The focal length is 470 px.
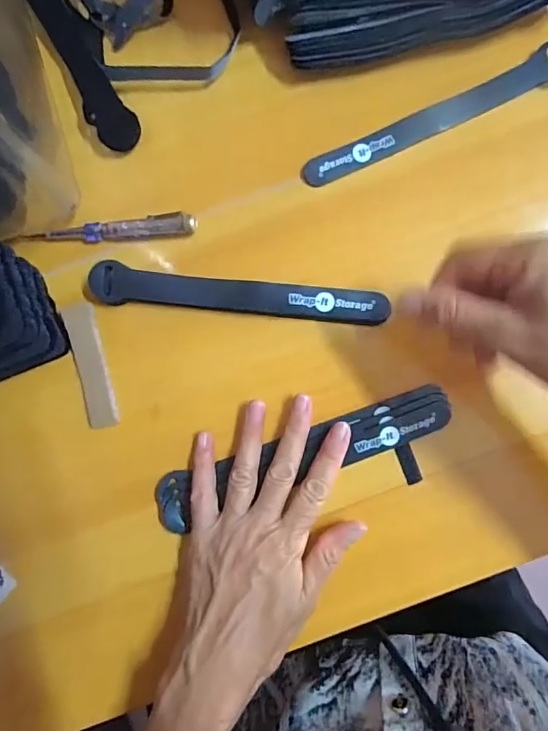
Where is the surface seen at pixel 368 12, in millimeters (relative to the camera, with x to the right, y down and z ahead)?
(65, -240, 310)

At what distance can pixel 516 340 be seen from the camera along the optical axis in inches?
8.45

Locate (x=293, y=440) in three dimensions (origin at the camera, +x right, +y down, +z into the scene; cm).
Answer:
(1.3, 4.9, 30.4)

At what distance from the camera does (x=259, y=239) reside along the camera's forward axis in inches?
12.92

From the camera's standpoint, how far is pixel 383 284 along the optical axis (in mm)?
330

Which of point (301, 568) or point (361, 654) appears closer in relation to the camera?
point (301, 568)

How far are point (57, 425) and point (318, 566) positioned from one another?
0.20 m

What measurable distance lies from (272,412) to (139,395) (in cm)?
9.3

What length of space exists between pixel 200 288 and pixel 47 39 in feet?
0.71

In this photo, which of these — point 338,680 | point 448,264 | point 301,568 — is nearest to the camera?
point 448,264

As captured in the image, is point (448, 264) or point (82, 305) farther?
point (82, 305)

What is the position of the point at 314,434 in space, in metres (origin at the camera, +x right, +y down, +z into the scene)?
(0.028, 0.046, 0.313)

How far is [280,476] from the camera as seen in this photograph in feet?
0.98

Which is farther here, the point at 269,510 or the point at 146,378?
the point at 146,378

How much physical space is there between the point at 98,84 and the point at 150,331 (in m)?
0.18

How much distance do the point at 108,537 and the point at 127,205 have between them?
0.23 meters

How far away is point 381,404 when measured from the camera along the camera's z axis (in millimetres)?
311

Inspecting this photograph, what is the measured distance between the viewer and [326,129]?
33.8 centimetres

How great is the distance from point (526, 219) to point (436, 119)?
3.77 inches

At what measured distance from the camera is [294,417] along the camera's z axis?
306 mm

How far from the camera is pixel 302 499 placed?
11.63 inches

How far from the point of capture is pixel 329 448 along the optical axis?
11.85 inches

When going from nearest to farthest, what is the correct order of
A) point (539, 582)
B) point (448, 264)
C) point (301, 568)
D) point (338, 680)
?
point (448, 264), point (301, 568), point (338, 680), point (539, 582)
